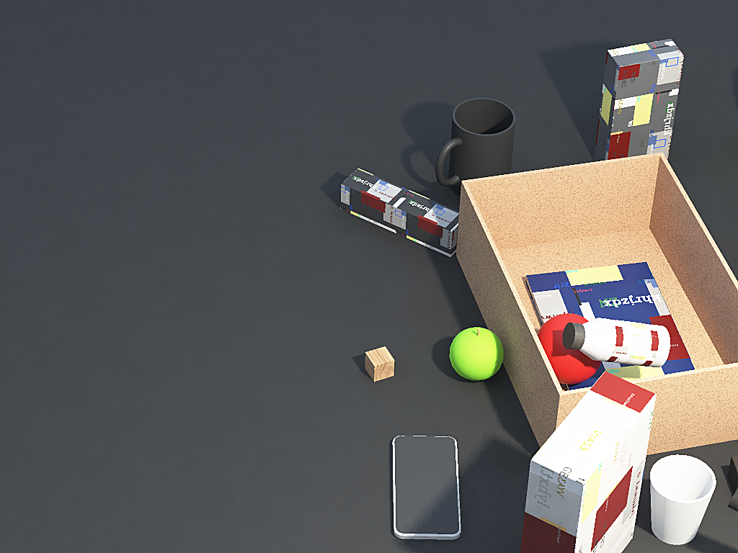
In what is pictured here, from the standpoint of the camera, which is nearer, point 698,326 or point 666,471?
point 666,471

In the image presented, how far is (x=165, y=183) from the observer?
2715 millimetres

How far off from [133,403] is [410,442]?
32.4 centimetres

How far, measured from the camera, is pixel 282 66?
291.6cm

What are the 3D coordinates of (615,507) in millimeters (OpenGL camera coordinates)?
(255, -240, -2168)

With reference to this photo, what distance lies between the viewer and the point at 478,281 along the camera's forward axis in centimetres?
253.4

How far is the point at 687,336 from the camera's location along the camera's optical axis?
8.264ft

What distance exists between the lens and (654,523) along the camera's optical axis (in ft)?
7.456

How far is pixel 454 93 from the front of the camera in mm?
2879

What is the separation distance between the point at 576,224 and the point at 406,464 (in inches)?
18.06

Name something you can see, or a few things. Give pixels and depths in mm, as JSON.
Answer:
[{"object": "mug", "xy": [478, 142], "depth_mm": 2642}, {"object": "cup", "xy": [679, 497], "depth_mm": 2294}]

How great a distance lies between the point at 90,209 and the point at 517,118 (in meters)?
0.595

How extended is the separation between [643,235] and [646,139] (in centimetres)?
14.4

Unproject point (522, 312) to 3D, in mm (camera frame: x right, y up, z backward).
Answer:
(174, -40, -2370)

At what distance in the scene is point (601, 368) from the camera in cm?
245.7

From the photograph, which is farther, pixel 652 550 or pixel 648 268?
pixel 648 268

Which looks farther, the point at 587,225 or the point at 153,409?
the point at 587,225

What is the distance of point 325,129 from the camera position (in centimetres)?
281.0
